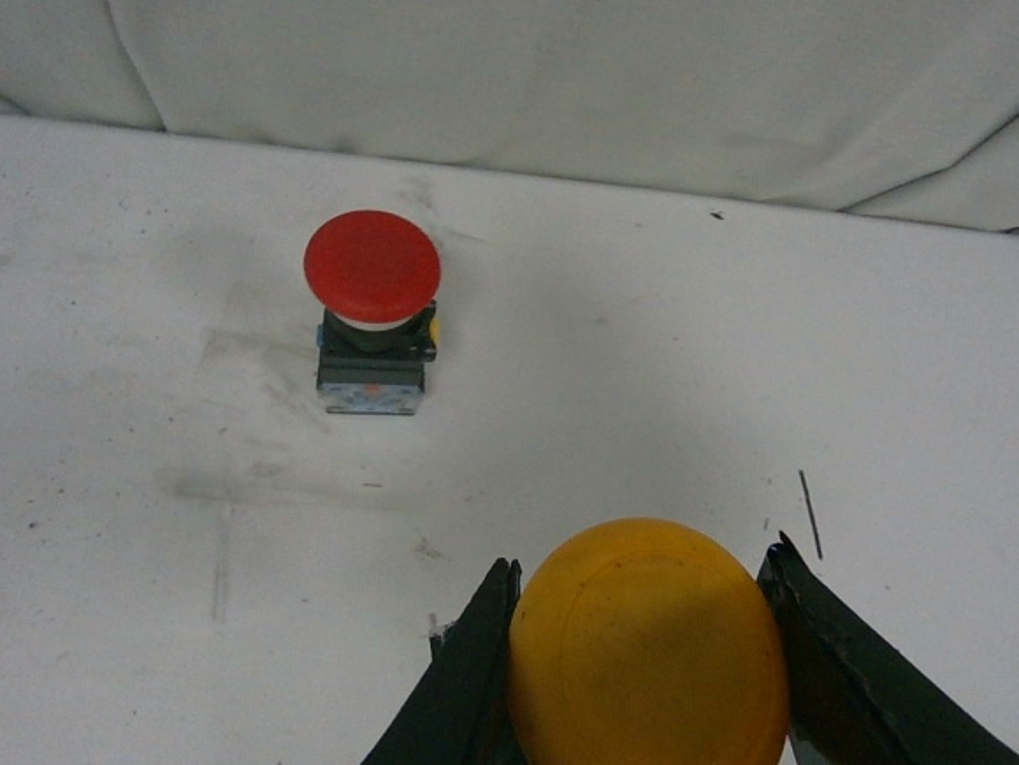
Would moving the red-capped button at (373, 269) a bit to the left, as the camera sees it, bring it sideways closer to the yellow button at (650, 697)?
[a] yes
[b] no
b
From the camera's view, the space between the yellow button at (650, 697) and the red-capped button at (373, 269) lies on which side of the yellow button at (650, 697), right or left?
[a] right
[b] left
b
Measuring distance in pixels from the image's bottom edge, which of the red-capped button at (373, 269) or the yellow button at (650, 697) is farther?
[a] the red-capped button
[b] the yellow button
a
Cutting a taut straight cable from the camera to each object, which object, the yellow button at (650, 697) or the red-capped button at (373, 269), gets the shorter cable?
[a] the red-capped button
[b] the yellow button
b
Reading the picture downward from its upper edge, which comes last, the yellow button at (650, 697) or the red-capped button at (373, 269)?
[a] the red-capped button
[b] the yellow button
b
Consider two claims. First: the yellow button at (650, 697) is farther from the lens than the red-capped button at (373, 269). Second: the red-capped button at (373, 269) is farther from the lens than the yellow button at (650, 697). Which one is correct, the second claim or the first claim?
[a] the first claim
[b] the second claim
b
